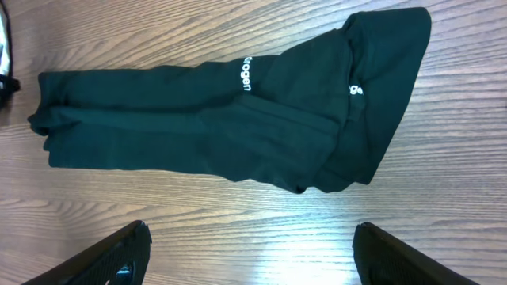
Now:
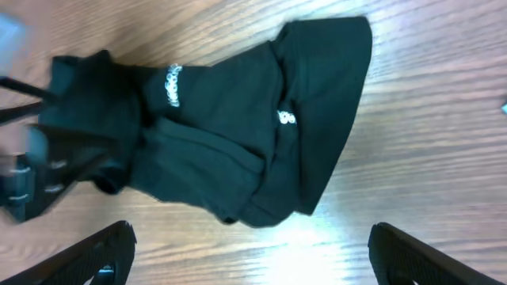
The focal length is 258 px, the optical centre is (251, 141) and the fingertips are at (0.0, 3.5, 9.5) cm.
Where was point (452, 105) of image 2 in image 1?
[465, 102]
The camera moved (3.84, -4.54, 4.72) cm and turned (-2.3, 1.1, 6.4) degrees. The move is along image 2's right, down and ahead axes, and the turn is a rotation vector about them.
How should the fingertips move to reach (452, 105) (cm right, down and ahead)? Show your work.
Match in image 1: (465, 102)
Lens distortion: small
With the camera's turn undone = (465, 102) rotated by (2.3, -1.1, -6.4) degrees = (452, 69)
Shift in y = 69 - 105 = -36 px
Pixels from centre = 69 - 141 = -72 px
Depth = (focal length × move down - pixels from centre × move ahead) / shift = (258 × (-4.54) - (-72) × 4.72) / (-36) = (-1171.32 - (-339.84)) / (-36) = -831.48 / (-36) = 23.1 cm
Right of the camera ≈ 18.3 cm
Down from the camera ≈ -3.2 cm
From the fingertips = (right, down, depth) - fingertips = (18.3, -3.2, 23.1) - (0.0, 3.5, 9.5) = (18.3, -6.7, 13.6) cm
Would closing now pinch that exact spot? no
